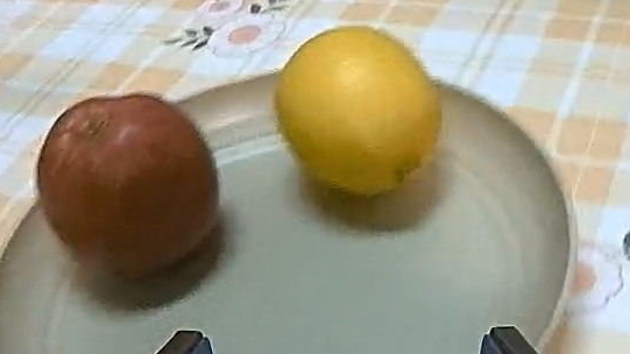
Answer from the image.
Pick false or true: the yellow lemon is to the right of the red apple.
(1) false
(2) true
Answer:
(2) true
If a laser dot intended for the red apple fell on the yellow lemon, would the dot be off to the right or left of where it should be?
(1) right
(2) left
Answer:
(1) right
